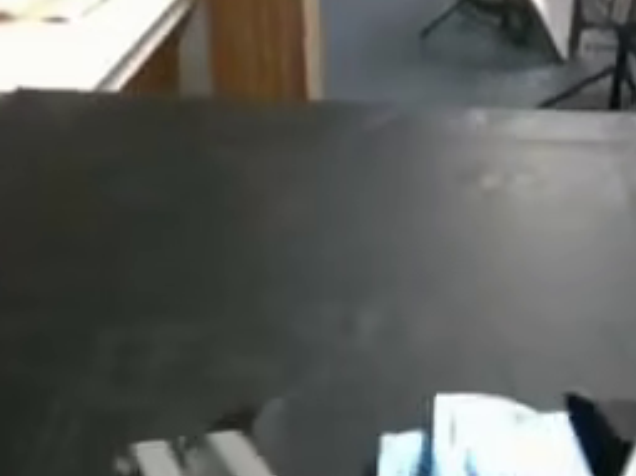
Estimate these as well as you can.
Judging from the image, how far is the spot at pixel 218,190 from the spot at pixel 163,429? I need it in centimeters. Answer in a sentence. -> My estimate is 16.8 cm.
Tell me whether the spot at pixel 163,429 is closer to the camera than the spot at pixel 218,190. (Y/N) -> Y.
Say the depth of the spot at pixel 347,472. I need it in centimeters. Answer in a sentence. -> Its depth is about 25.7 cm.
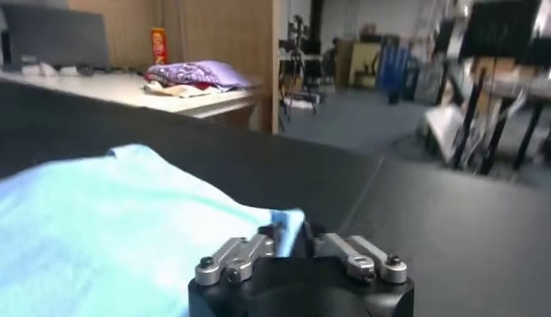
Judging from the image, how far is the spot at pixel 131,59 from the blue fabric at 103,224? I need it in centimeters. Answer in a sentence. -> My estimate is 176.6 cm.
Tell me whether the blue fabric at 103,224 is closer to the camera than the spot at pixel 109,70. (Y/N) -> Y.
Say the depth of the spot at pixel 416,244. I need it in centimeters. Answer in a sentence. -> Its depth is about 25.0 cm.
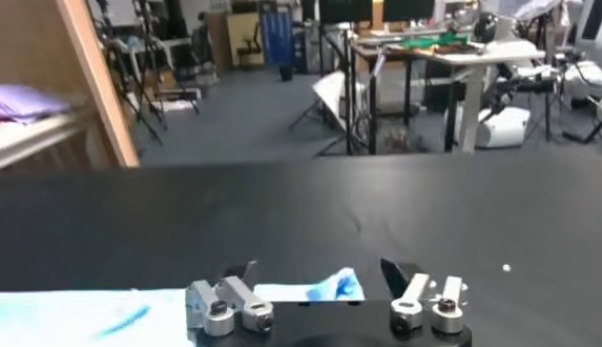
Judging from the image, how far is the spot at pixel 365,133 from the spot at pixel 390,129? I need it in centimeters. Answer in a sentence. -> My estimate is 59.1 cm.
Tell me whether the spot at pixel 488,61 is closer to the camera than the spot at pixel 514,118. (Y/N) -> Y.
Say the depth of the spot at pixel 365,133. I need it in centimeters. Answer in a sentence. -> Its depth is about 241.6 cm.
